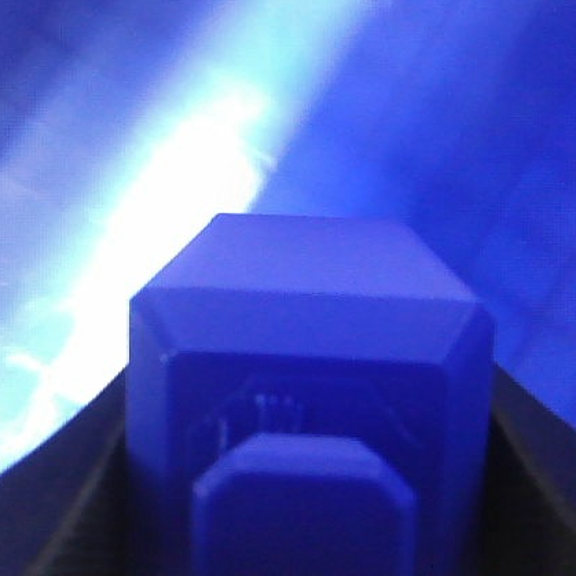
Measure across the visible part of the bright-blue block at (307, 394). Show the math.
Physical size ~ 4.6 cm
Edges: (128, 394), (488, 395)
Size in the image = sqrt((488 - 128)**2 + (395 - 394)**2) = 360 px
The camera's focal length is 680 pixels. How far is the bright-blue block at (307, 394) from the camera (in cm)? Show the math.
Depth = focal length * physical size / size in the image = 680 * 4.6 / 360 = 8.7 cm
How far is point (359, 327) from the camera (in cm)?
8.4
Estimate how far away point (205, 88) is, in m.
0.29
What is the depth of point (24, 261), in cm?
28.6
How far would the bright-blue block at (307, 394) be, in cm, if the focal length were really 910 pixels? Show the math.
Depth = focal length * physical size / size in the image = 910 * 4.6 / 360 = 11.6 cm
